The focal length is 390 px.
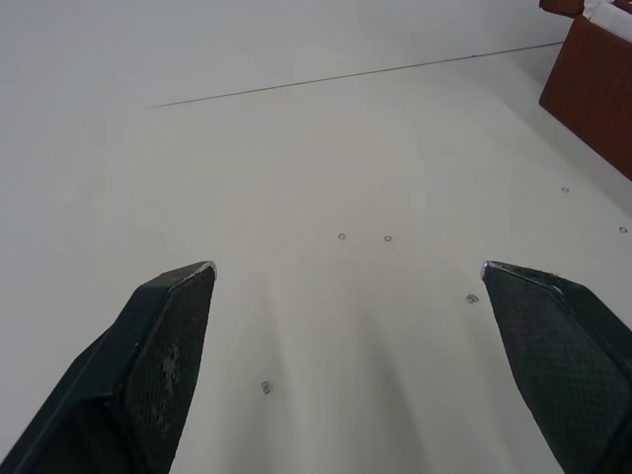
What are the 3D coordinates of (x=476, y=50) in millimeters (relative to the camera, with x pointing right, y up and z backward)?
(120, 140, -292)

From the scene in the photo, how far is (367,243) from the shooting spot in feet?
0.579

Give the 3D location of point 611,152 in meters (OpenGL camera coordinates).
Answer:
(0.155, 0.044, -0.203)

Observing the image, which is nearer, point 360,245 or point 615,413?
point 615,413

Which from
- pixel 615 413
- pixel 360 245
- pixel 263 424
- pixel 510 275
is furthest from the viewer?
pixel 360 245

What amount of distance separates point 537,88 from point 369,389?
232 mm

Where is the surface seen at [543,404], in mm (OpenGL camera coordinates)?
(44, -33, -75)

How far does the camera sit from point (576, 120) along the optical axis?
220 millimetres

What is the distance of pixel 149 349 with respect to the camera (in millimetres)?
63

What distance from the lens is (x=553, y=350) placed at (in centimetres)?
7.2

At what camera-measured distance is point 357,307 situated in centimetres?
15.6

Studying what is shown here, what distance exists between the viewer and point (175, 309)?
7.4 centimetres

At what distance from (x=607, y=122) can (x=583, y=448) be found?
0.653 feet

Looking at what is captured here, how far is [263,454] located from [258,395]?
19 millimetres

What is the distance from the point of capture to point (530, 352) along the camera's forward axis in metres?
0.079

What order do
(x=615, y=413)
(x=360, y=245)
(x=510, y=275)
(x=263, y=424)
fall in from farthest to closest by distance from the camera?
(x=360, y=245) → (x=263, y=424) → (x=510, y=275) → (x=615, y=413)

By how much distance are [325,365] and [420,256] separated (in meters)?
0.064

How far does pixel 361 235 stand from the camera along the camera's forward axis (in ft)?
0.589

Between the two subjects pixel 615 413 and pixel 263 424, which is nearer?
pixel 615 413

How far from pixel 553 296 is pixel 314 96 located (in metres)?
0.222

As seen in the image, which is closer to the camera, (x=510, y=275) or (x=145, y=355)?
(x=145, y=355)

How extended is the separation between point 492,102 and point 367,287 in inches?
6.48

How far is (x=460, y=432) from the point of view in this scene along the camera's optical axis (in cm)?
12.2
